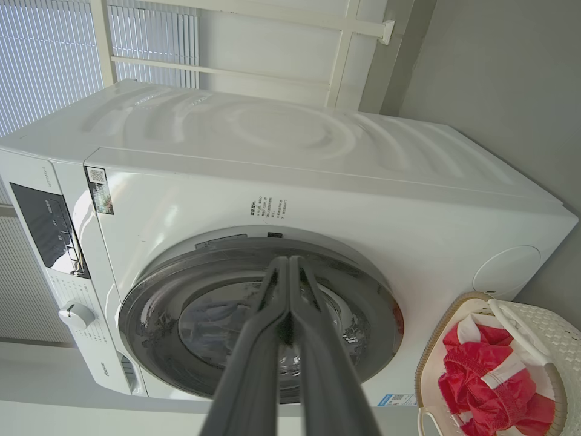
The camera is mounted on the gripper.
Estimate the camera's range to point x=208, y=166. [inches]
15.4 inches.
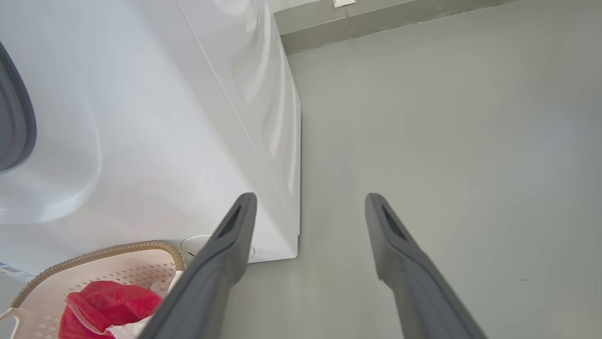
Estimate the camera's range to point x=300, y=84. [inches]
31.1 inches.
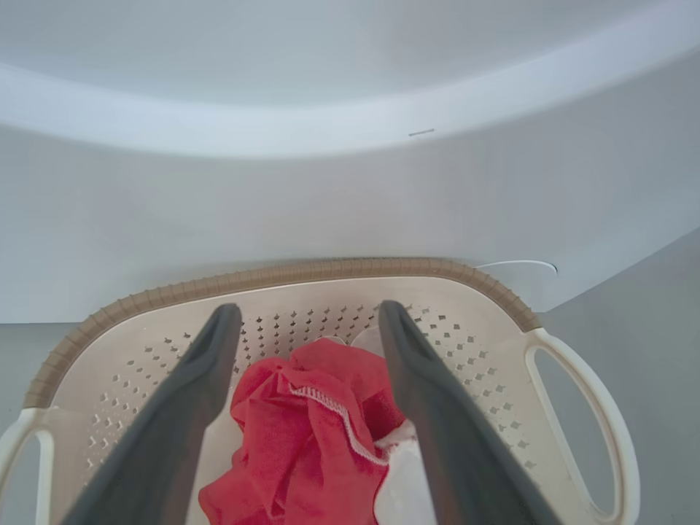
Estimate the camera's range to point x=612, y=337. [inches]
16.5 inches.
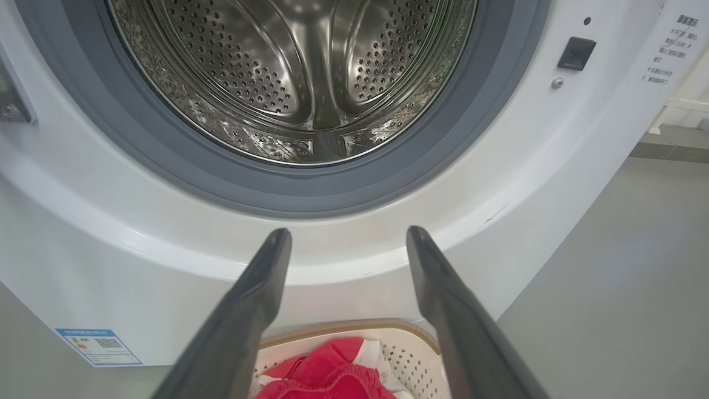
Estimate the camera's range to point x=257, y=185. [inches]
10.7 inches.
